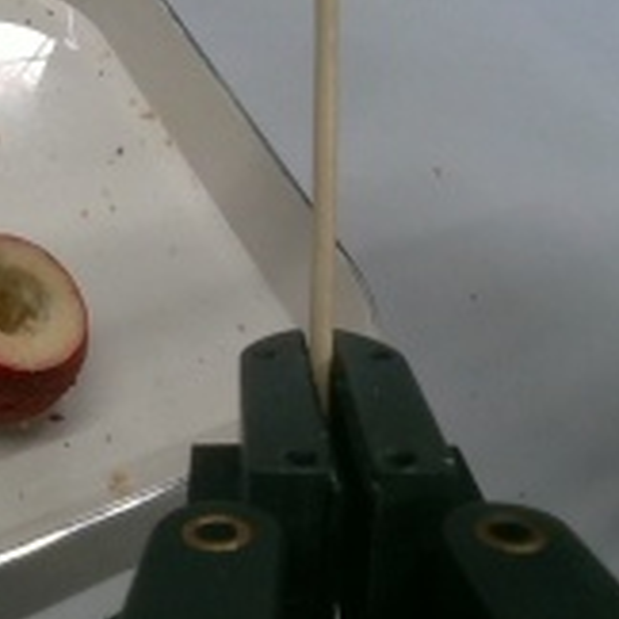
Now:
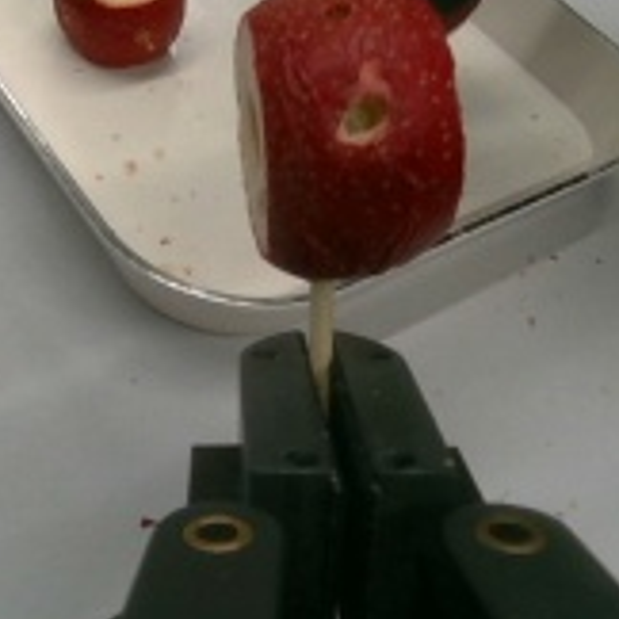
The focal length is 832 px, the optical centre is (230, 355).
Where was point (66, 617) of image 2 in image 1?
out of view
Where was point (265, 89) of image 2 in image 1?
moved
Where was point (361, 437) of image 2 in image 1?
on the gripper
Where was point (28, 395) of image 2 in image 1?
out of view
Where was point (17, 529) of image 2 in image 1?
out of view
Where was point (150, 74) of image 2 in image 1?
out of view
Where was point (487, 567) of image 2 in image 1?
on the gripper
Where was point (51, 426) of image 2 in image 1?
out of view
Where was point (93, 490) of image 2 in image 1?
out of view
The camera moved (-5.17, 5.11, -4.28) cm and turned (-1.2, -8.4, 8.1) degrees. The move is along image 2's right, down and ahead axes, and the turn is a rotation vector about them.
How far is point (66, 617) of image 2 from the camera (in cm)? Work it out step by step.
Same point in image 1: out of view, so can't triangulate
Estimated depth: about 12.4 cm
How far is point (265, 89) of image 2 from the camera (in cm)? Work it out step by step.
Same point in image 1: it moved, so can't triangulate
Estimated depth: about 7.2 cm
